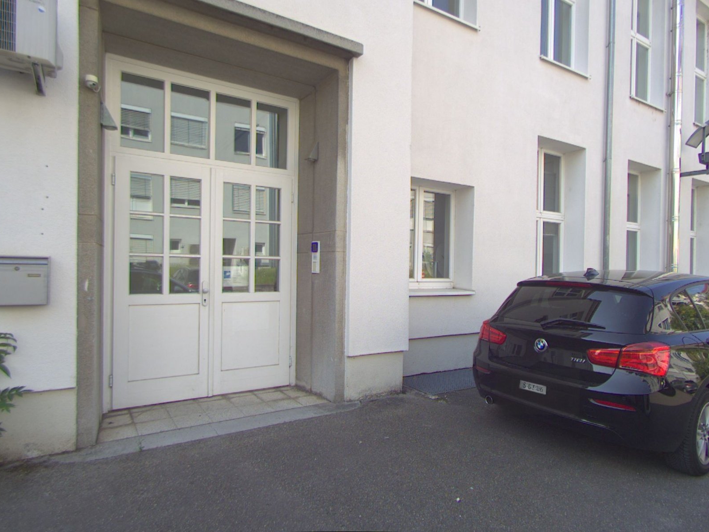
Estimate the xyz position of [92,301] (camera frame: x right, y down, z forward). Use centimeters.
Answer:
(-226, 30, 373)

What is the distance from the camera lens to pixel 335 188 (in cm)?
449

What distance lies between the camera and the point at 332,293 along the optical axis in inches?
176

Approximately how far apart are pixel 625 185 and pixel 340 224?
27.1 feet

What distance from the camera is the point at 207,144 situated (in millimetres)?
4533

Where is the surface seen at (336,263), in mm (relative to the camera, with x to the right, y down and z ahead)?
(-194, -27, 4539)

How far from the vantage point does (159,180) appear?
4240 mm

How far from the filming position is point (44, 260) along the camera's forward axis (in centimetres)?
306

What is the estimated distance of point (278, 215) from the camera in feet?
16.4

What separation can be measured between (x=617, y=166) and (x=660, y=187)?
172cm

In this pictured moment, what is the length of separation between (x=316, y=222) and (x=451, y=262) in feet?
8.69

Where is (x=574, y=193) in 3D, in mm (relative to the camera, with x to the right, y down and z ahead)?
(3937, -1252, 7882)

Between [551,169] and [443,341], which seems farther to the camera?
[551,169]

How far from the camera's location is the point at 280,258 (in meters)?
5.00

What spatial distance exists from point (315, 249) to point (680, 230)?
30.9ft

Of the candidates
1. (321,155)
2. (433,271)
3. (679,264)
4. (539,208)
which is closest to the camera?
(321,155)

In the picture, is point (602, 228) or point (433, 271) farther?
point (602, 228)

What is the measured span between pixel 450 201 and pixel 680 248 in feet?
22.4

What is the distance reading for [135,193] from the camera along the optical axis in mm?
7718

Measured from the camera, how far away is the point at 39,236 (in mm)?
3069

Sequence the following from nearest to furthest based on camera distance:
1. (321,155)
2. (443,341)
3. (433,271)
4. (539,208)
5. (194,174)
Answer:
(194,174) → (321,155) → (443,341) → (433,271) → (539,208)

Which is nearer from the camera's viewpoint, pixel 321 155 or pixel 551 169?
pixel 321 155

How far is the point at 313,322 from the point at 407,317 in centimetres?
145
